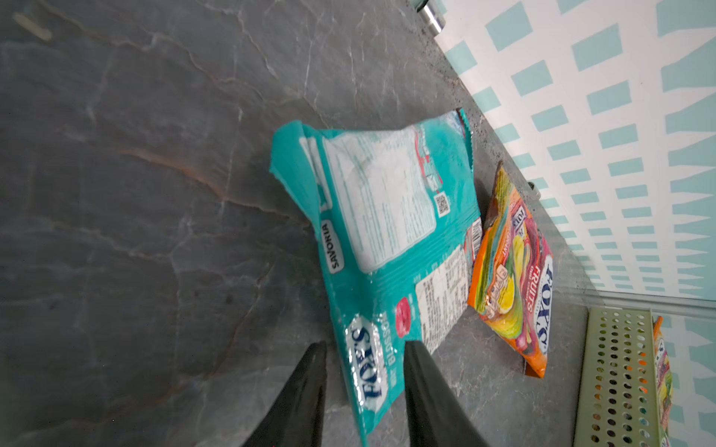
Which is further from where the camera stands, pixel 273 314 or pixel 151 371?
pixel 273 314

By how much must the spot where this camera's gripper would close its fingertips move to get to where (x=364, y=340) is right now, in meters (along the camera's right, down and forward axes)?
(0.001, 0.000, 0.014)

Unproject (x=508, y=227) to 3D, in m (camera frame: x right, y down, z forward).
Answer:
(0.126, 0.008, 0.215)

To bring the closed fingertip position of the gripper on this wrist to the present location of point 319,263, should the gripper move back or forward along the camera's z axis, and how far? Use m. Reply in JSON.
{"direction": "forward", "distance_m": 0.027}

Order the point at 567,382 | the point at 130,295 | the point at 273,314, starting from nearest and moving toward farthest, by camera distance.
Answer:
the point at 130,295 → the point at 273,314 → the point at 567,382

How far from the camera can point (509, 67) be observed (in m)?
0.256

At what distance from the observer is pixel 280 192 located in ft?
0.370

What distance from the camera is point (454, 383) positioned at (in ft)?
0.608

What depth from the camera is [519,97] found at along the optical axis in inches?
11.03

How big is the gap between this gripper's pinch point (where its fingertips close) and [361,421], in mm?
34

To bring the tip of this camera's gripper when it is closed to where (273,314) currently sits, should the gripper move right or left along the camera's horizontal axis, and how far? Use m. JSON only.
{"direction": "left", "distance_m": 0.038}

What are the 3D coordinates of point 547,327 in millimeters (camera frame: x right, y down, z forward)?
(191, 106, 257)

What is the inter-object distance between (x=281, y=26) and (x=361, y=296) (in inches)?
4.94

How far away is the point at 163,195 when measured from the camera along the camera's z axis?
8.6cm

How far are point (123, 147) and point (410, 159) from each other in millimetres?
114

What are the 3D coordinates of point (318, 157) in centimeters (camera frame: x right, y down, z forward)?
(-1.7, -2.2, 9.9)

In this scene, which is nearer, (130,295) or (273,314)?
(130,295)

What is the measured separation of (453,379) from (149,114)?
226mm

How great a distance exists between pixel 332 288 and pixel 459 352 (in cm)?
14.3

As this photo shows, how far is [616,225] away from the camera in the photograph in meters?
0.425

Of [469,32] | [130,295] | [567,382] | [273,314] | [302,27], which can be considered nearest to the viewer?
[130,295]

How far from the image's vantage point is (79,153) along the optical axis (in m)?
0.075

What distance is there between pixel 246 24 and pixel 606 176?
0.450 m

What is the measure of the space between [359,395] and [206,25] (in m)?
0.156

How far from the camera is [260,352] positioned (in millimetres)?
101

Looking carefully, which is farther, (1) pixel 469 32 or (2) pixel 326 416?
(1) pixel 469 32

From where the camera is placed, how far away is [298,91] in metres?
0.124
